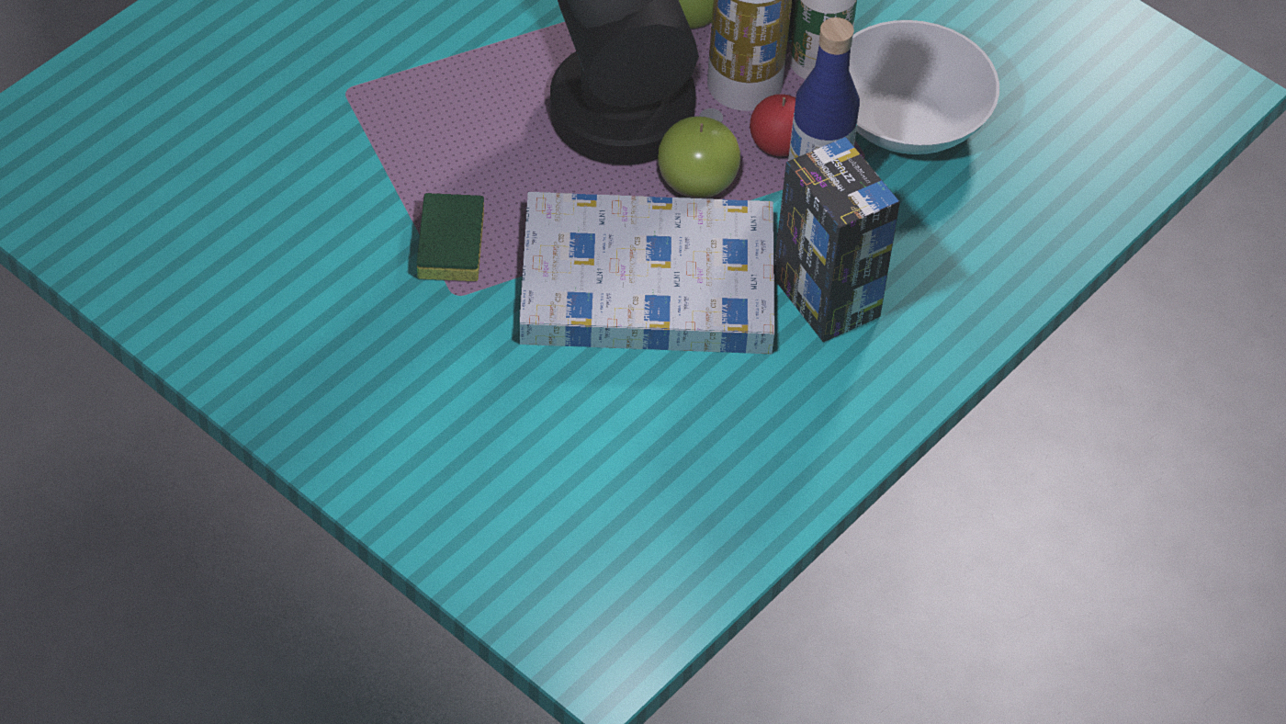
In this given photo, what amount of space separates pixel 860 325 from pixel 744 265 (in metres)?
0.12

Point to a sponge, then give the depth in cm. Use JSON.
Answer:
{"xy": [450, 237], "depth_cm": 252.4}

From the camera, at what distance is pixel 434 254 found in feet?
8.24

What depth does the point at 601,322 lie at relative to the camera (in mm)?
2460

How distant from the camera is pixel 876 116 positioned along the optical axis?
8.750 feet

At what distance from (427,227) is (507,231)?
0.266ft

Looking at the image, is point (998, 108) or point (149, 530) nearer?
point (998, 108)

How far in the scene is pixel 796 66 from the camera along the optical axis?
269.6 cm

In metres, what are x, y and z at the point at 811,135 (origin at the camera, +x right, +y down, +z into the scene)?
(0.157, -0.211, 2.494)

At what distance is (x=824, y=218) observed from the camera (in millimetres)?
2384

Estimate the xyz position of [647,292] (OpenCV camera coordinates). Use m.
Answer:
(0.004, -0.064, 2.483)

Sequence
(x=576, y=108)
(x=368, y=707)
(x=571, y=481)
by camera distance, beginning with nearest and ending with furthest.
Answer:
(x=571, y=481) → (x=576, y=108) → (x=368, y=707)

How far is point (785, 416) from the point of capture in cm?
244.1

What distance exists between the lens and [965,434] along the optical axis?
138.55 inches

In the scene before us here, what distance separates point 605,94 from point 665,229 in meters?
0.14

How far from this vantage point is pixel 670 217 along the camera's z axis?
8.334 ft

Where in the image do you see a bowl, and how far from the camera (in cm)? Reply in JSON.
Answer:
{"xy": [920, 85], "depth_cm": 269.2}

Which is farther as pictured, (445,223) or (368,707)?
(368,707)

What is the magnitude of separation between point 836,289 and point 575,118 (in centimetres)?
34.2
